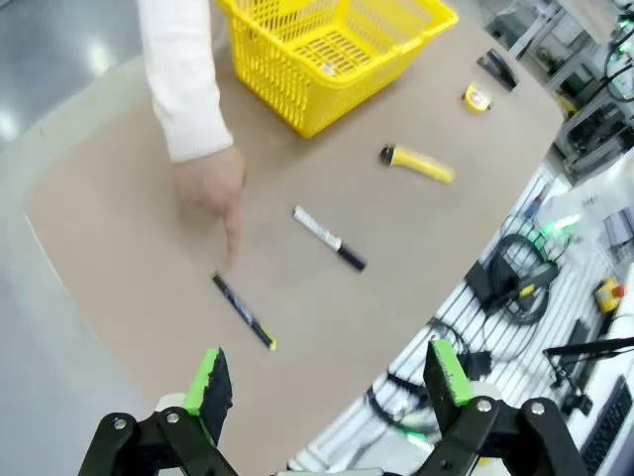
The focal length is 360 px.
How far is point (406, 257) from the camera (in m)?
0.56
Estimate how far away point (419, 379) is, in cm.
65.9
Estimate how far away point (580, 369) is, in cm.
76.9
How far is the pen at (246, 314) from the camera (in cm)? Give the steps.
True size ~ 13.4 cm
Edge pixels: (211, 275), (276, 348)
Apparent size = sqrt((276 - 211)**2 + (348 - 275)**2) = 98 px
Distance = focal length * true size / apparent size = 360 * 13.4 / 98 = 49.2 cm
